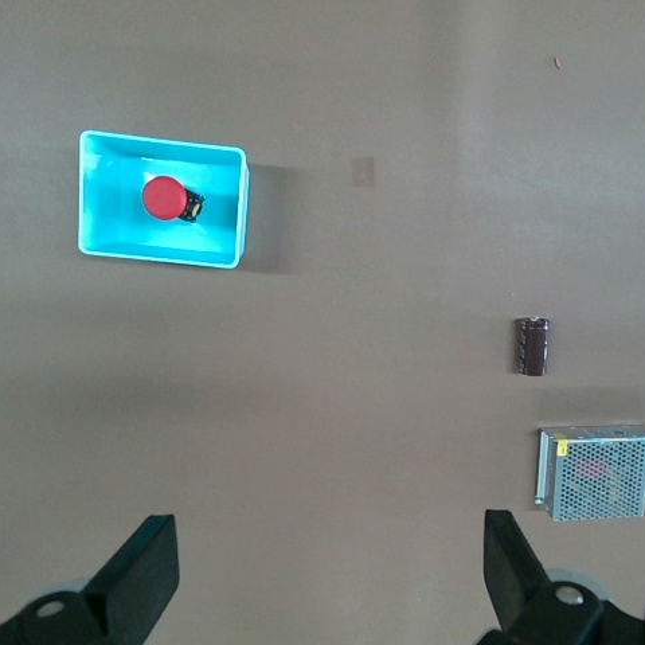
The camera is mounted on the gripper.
Q: Which way should you move, and how far in each direction, so you point directly at the red button? A rough figure will do.
A: left: 0.16 metres / up: 0.15 metres
Q: Going 0.1 metres along the direction the fingers point: short of the red button still?
A: yep
